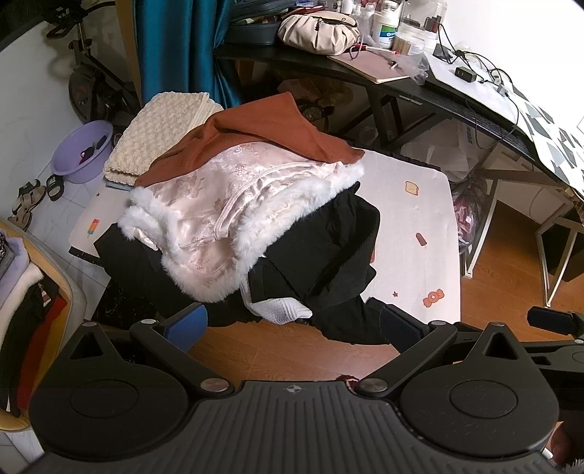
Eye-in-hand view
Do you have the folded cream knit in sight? Yes
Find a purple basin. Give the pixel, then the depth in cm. <80, 150>, 127 cm
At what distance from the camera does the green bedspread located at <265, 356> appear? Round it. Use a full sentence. There isn't a green bedspread in this view.
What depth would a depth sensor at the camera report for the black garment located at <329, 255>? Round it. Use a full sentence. From the viewpoint of this photo, the black garment located at <329, 255> is 50 cm away.
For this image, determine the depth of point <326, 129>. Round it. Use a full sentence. The distance from the camera to point <326, 129> comes out to 107 cm.
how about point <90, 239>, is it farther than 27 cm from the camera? Yes
